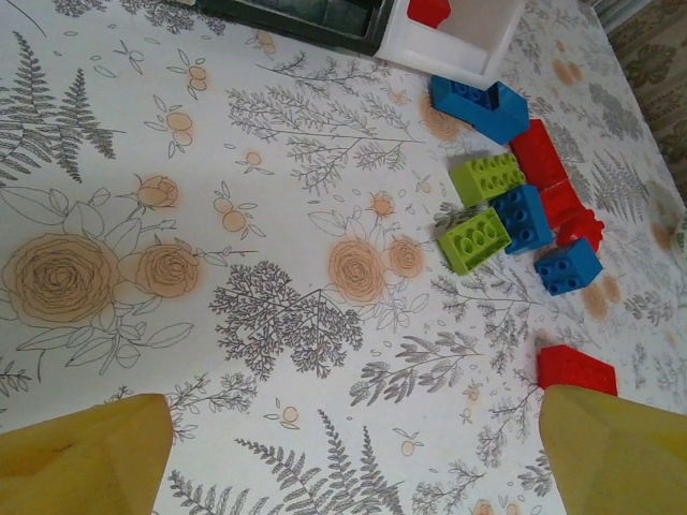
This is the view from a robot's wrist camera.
Could you tell me the width of the blue brick at (464,102)?
A: 0.6 in
B: 0.4 in
C: 1.0 in
D: 0.2 in
C
Let me know the depth of the green brick at (480,236).
A: 12.1 in
B: 6.6 in
C: 3.6 in
A
Roughly how far is the green brick at (480,236) from the blue lego at (519,208) in the actual scene?
A: 3.9 in
B: 1.8 in
B
